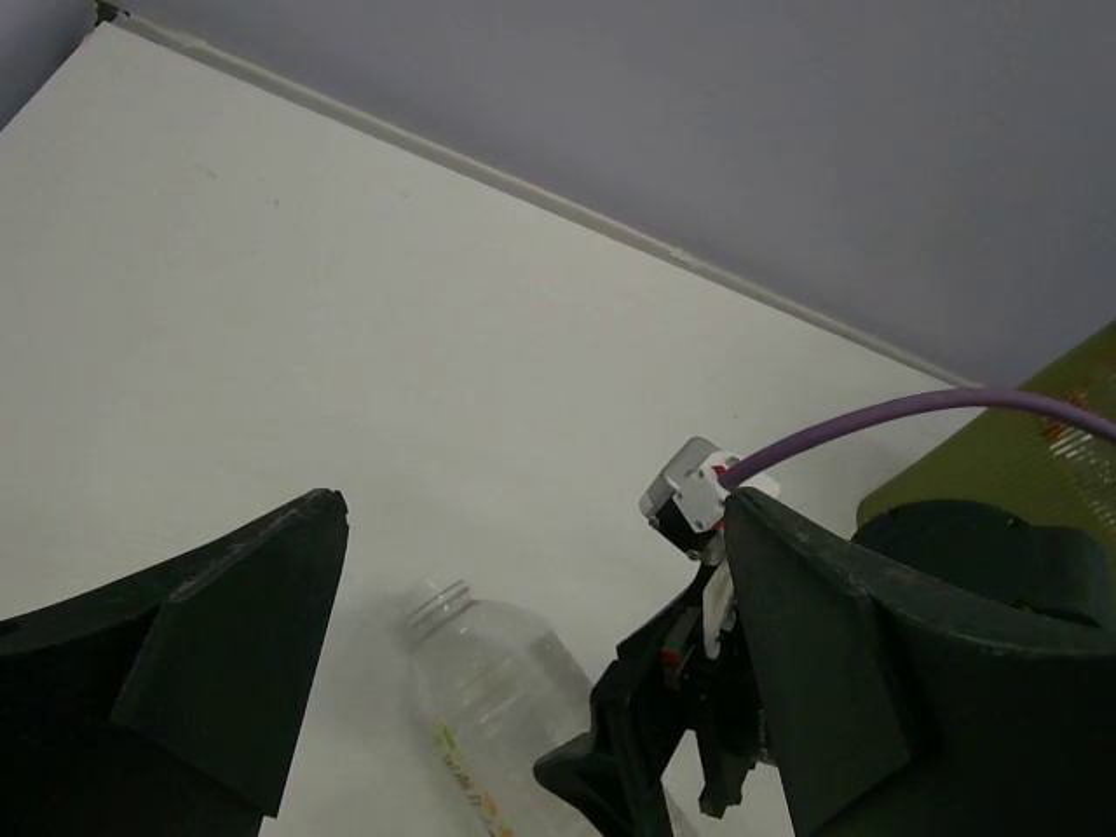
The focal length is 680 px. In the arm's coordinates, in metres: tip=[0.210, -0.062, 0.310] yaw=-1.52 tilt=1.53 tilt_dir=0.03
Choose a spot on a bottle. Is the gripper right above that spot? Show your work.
Bottle: pixel (501, 687)
Going straight down, the gripper lands at: (313, 756)
Gap right in the image ≈ 0.081 m
Gap up in the image ≈ 0.028 m
Image right, in the arm's axes = (cos(yaw), sin(yaw)) = (cos(-1.52), sin(-1.52)) = (0.051, -0.999)
Image up, in the arm's axes = (-sin(yaw), cos(yaw)) = (0.999, 0.051)
Move = gap right * image right + gap up * image up = 0.081 * (0.051, -0.999) + 0.028 * (0.999, 0.051) = (0.032, -0.079) m
Target = tip + move = (0.210, -0.062) + (0.032, -0.079) = (0.242, -0.141) m
Distance to move = sqrt(0.032^2 + (-0.079)^2) = 0.085 m
Lined up (within 0.02 m)? 0.085 >= 0.02, so no
